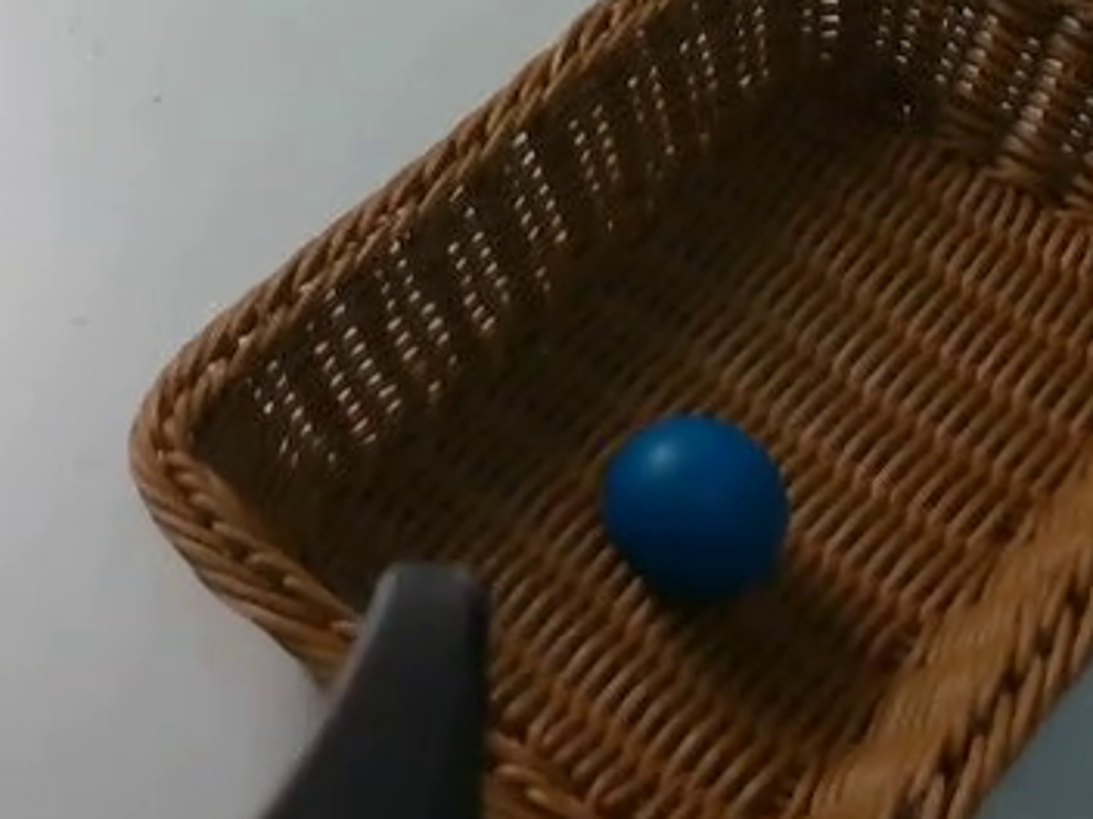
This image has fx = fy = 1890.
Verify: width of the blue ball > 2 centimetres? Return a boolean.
True

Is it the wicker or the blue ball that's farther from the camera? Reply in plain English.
It's the wicker.

